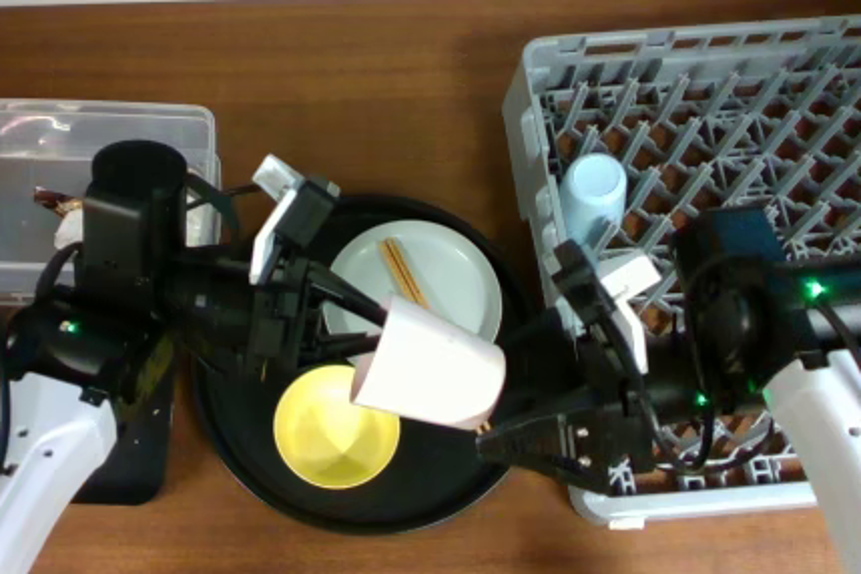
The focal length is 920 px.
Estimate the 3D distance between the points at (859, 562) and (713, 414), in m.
0.131
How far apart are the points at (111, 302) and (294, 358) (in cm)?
12.2
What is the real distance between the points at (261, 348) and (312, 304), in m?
0.045
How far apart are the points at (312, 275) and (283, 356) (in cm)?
5.6
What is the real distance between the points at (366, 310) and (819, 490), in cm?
27.9
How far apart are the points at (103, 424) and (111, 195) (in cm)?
13.0
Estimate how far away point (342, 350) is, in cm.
60.7
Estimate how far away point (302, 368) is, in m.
0.602
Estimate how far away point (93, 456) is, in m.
0.519
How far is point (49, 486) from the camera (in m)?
0.481
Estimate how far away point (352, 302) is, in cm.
59.8
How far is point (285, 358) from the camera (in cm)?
59.9
